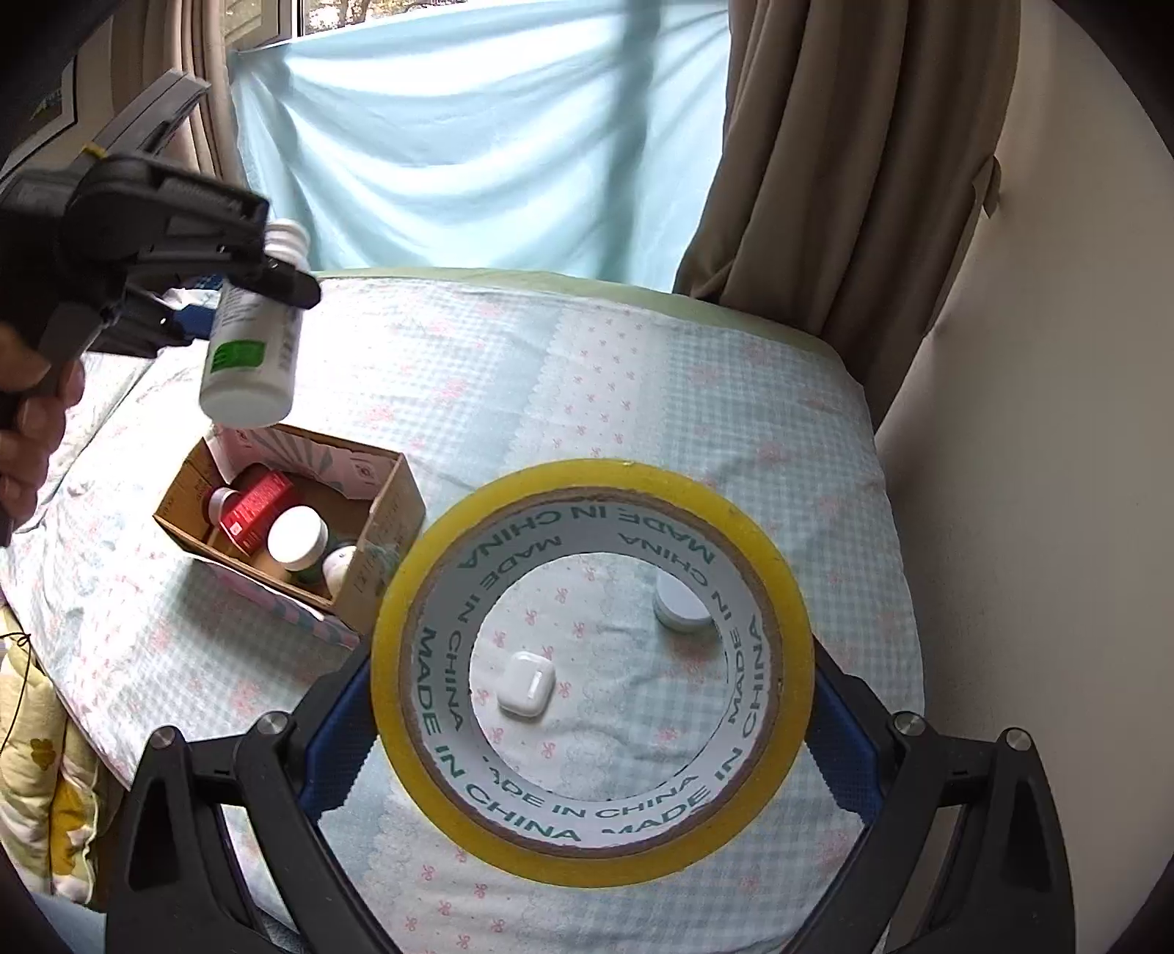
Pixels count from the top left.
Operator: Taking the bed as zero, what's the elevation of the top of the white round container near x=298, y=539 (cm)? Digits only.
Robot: 5.5
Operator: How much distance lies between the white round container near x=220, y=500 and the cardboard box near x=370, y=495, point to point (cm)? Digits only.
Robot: 20.3
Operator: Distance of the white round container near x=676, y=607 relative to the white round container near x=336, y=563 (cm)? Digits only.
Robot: 32.2
